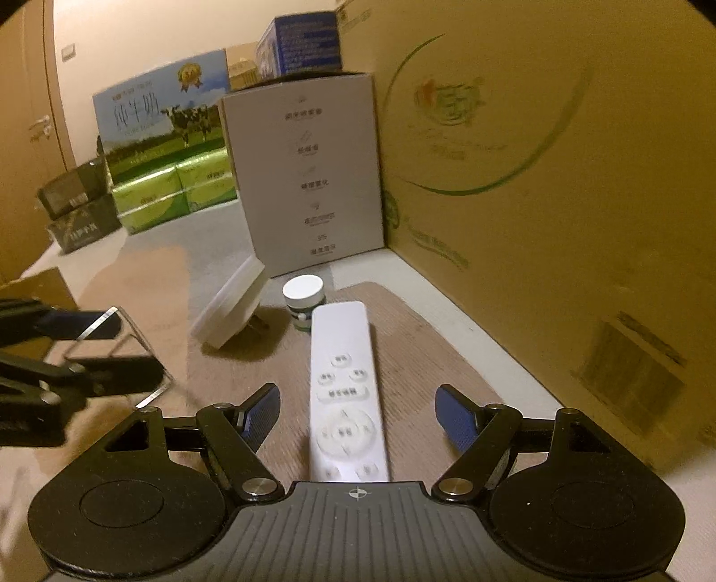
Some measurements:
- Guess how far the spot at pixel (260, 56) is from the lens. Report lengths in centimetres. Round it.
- Somewhere near 41 cm.
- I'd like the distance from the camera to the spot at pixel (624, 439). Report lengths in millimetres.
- It's 125 mm away.
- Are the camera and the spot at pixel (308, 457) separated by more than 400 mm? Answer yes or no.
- no
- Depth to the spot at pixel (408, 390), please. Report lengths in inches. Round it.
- Somewhere near 8 in.
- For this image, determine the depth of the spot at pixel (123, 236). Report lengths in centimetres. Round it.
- I'd say 51 cm.
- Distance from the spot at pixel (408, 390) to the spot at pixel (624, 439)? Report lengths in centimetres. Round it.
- Looks like 13 cm.
